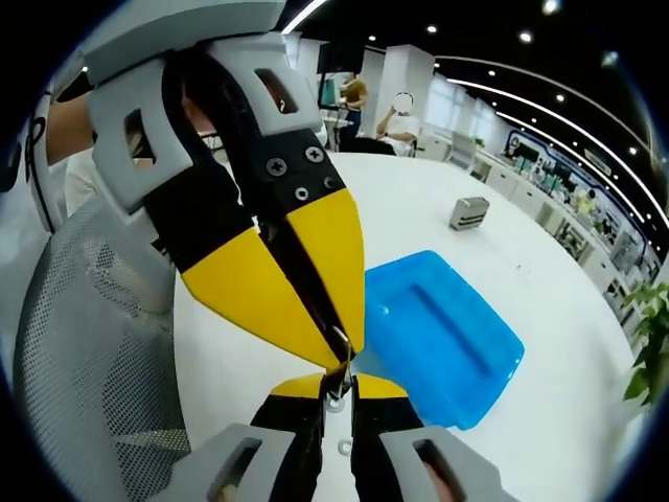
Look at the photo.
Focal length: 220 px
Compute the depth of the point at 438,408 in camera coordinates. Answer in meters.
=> 0.137 m
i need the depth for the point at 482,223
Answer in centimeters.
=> 48.5 cm
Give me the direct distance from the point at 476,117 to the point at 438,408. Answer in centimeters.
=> 633.0 cm
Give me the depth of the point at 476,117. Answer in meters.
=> 3.842 m
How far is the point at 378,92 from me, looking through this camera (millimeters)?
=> 3232 mm
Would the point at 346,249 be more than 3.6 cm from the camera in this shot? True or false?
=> True
